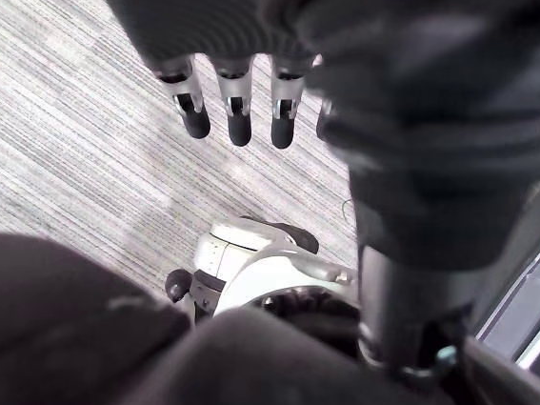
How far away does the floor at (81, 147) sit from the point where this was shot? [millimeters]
Depth: 568 mm.
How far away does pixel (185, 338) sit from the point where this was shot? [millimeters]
Depth: 63 mm.
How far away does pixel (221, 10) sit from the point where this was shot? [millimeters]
Depth: 72 mm.
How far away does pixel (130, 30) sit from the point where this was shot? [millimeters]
Depth: 86 mm.
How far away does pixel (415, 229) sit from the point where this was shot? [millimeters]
Depth: 62 mm.
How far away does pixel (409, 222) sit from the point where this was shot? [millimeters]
Depth: 61 mm.
